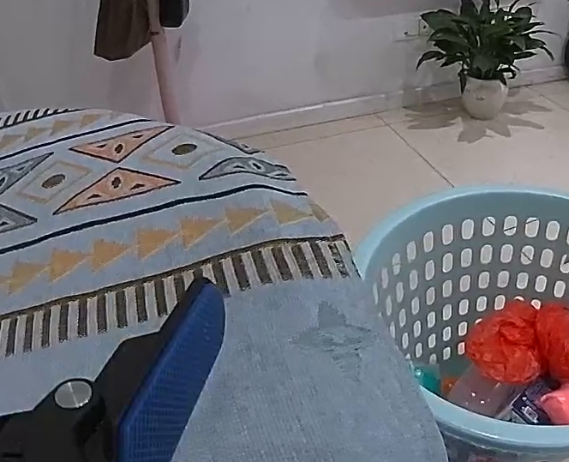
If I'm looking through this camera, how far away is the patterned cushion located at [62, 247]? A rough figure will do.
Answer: 11 in
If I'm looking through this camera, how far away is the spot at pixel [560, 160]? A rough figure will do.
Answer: 65 in
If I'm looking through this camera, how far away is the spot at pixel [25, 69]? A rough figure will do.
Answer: 67 in
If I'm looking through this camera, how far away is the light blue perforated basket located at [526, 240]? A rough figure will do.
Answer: 18 in
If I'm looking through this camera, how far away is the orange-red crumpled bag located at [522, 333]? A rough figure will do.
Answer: 16 in
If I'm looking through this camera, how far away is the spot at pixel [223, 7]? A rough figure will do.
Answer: 68 in
